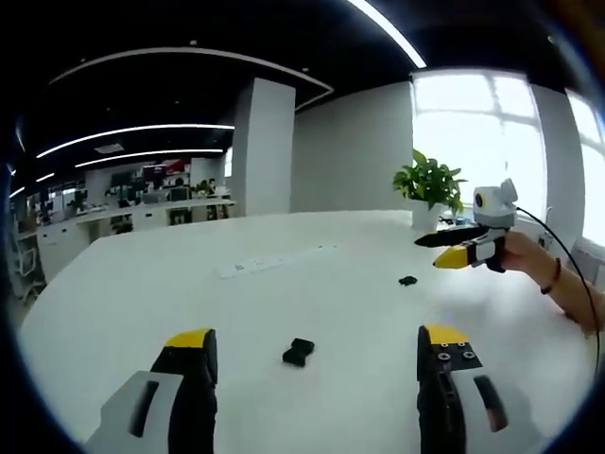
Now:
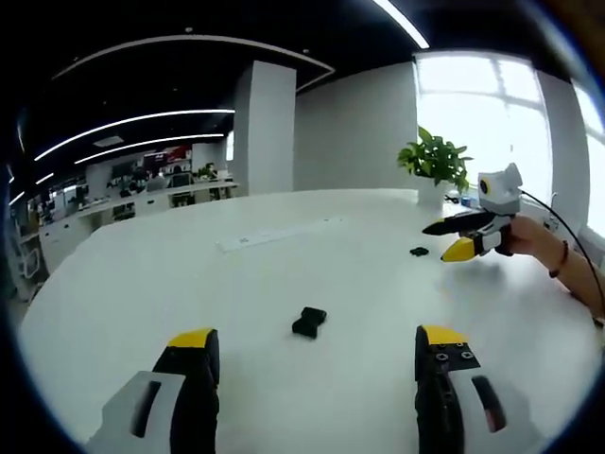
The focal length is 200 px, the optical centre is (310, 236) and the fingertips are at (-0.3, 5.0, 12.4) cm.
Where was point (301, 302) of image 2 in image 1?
[292, 333]
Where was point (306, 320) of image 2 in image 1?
[295, 350]
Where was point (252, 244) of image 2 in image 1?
[248, 272]
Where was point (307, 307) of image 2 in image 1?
[297, 338]
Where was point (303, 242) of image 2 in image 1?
[297, 271]
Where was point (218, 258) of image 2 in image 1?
[214, 282]
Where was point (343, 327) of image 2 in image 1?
[332, 356]
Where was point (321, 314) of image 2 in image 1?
[310, 345]
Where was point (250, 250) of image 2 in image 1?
[246, 277]
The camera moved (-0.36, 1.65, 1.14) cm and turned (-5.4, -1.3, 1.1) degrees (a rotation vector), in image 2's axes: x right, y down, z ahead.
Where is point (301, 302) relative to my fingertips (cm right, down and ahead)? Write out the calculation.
Same point in image 1: (292, 333)
Lens distortion: small
Corrected for the turn = (292, 333) rotated by (5.4, 1.3, -1.1) degrees = (299, 311)
Disparity in y = 311 − 302 = 9 px, too small to triangulate
Estimated depth ≈ 17.5 cm
Right of the camera ≈ -0.8 cm
Down from the camera ≈ 6.0 cm
Offset = (right, down, depth) − fingertips = (-0.8, 6.0, 17.5) − (-0.3, 5.0, 12.4) = (-0.5, 1.0, 5.1) cm
Is that point where the fingertips would close? no
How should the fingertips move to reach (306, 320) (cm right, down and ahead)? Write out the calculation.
Same point in image 1: (295, 350)
Lens distortion: too large to triangulate
Estimated depth ≈ 14.5 cm
Right of the camera ≈ -0.3 cm
Down from the camera ≈ 6.5 cm
Offset = (right, down, depth) − fingertips = (-0.3, 6.5, 14.5) − (-0.3, 5.0, 12.4) = (0.0, 1.5, 2.1) cm
Is that point where the fingertips would close? no
